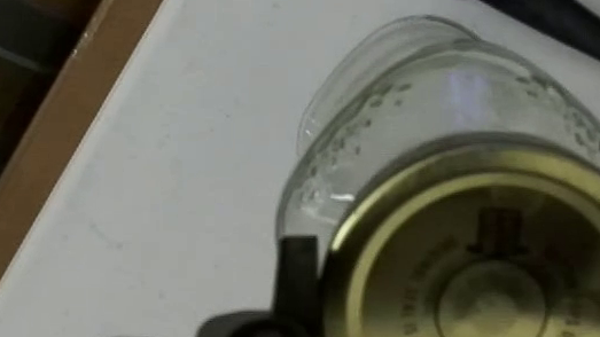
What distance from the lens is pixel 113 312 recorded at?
358mm

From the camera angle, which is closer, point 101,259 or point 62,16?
point 101,259

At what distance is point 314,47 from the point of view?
0.324 m

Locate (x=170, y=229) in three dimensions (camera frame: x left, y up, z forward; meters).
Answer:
(0.053, -0.025, 0.346)

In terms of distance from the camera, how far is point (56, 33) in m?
0.387

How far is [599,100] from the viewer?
0.321 m

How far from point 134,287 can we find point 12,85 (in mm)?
113

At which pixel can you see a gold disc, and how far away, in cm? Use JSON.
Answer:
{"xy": [491, 307], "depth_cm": 15.2}

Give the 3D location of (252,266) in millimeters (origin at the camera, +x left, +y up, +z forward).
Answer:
(19, -41, 347)

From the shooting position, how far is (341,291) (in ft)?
0.498

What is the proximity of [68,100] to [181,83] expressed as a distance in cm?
6.4

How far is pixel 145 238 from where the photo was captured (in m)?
0.348

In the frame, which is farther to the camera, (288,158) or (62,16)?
(62,16)

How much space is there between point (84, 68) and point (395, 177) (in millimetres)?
245

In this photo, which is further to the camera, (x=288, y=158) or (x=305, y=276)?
(x=288, y=158)

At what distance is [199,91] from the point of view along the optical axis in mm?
332

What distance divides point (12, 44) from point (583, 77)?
24.4 cm

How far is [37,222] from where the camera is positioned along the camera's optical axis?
353mm
